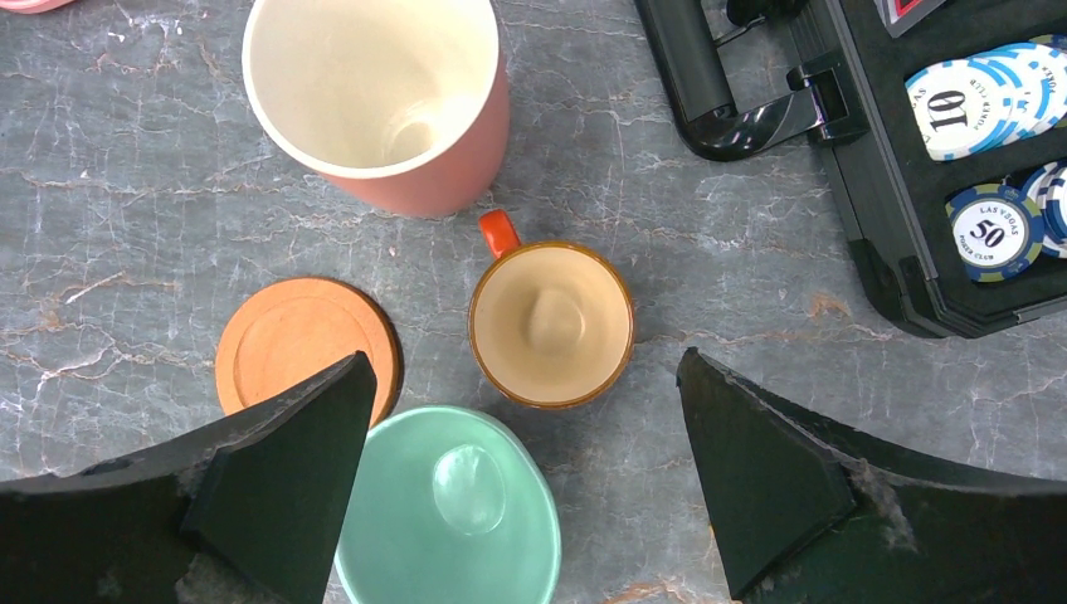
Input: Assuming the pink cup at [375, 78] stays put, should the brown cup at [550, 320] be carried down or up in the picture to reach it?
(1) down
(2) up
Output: 2
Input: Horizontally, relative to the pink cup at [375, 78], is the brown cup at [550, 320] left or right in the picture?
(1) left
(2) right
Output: 2
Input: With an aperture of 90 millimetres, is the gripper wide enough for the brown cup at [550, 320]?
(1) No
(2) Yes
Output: 2
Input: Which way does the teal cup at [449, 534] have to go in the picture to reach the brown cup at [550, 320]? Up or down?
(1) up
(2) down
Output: 1
